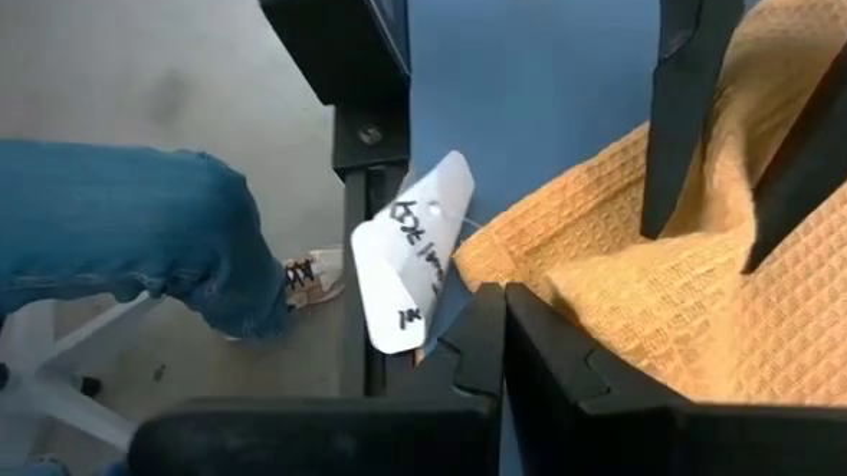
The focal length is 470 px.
1. Gripper needs to go left or right to reach the white tag near (404, 240)?
left
2. From the wrist camera view, how far is the cloth near (791, 334) from the fingertips?
approx. 6.4 cm
3. In the gripper's camera frame: up or down to point at the white tag near (404, 240)?
up
